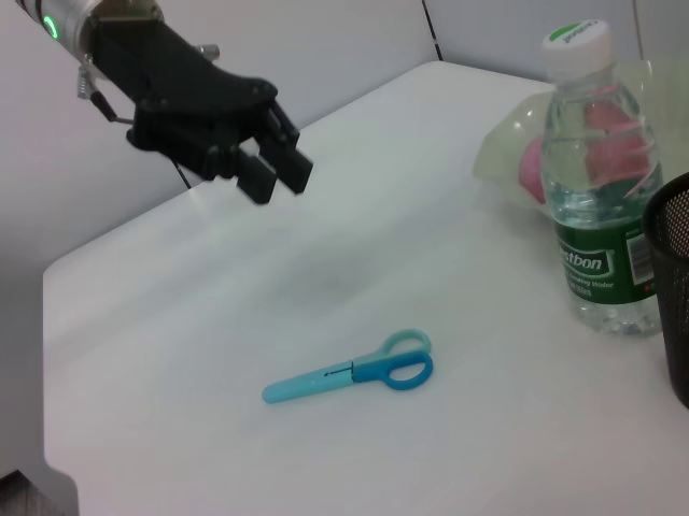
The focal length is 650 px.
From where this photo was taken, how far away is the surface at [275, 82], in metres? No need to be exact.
0.85 metres
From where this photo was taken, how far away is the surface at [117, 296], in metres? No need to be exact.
0.68 metres
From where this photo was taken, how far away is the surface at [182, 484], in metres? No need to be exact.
0.42 metres
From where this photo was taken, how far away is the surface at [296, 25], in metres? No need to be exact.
0.83 metres
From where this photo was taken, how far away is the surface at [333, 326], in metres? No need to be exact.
0.50 metres
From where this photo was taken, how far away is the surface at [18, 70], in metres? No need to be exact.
0.71 metres
